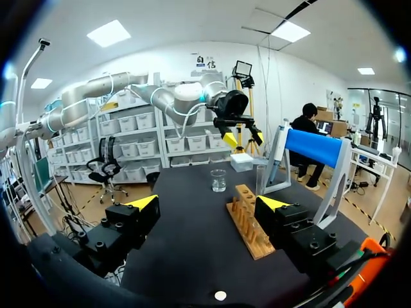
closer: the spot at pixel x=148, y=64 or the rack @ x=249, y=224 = The rack @ x=249, y=224
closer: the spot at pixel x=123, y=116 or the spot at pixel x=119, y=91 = The spot at pixel x=119, y=91
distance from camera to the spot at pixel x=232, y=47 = 2.17 m
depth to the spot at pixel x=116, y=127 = 1.80 m
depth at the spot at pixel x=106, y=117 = 2.06 m
